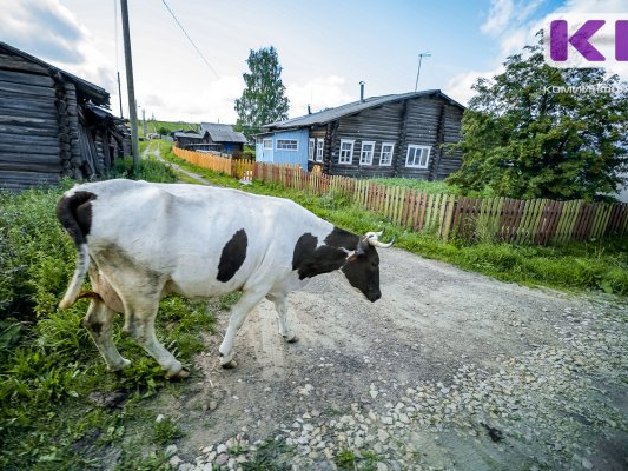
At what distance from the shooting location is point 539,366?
372 centimetres

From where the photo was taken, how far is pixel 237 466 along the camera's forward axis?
218 centimetres

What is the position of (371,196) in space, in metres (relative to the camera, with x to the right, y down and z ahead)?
(1.90, -1.32, 10.17)

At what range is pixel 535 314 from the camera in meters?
4.94

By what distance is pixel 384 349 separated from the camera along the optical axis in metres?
3.74

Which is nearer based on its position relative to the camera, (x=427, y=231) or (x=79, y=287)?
(x=79, y=287)

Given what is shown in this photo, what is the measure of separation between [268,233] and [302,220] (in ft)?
1.58

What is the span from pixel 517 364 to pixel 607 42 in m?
8.58

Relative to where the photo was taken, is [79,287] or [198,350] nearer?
[79,287]

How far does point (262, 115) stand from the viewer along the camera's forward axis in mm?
45220

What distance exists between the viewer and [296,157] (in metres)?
22.2

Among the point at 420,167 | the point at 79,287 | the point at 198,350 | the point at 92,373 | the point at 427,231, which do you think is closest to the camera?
the point at 79,287

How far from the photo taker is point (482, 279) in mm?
6185

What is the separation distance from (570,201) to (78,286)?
1039cm

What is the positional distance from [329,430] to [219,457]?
2.97 feet

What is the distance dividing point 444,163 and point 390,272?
19196mm

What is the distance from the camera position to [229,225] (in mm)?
2688

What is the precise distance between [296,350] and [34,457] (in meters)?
2.36

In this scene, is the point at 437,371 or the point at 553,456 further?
the point at 437,371

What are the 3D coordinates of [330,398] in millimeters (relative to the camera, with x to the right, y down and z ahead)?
(152, 1568, 2910)

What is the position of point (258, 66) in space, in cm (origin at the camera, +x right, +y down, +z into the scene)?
(-827, -2501, 4414)

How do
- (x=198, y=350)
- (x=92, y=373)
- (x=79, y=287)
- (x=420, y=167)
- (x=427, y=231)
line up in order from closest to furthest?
(x=79, y=287), (x=92, y=373), (x=198, y=350), (x=427, y=231), (x=420, y=167)

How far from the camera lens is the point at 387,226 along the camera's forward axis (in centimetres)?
885
